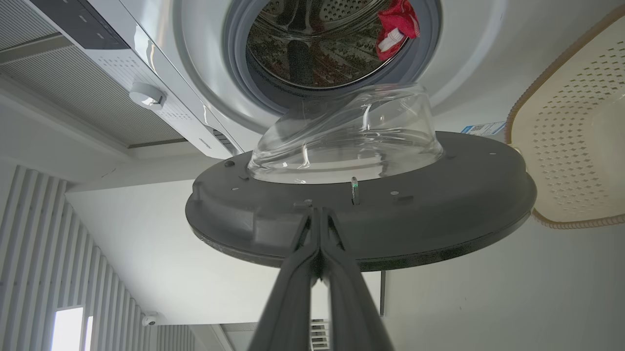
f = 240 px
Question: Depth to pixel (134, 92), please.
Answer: 384 mm

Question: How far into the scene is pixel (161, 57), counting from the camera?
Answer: 334 mm

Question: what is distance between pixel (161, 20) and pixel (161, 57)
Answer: 59 mm

